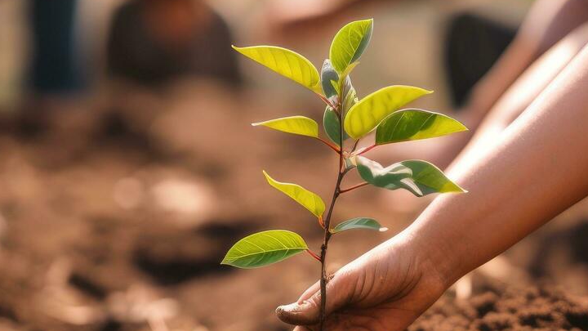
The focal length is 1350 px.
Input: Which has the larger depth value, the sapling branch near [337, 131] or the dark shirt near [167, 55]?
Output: the dark shirt
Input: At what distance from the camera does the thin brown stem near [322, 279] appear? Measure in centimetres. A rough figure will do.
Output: 112cm
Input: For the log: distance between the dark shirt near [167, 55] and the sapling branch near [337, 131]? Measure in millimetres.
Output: 2187mm
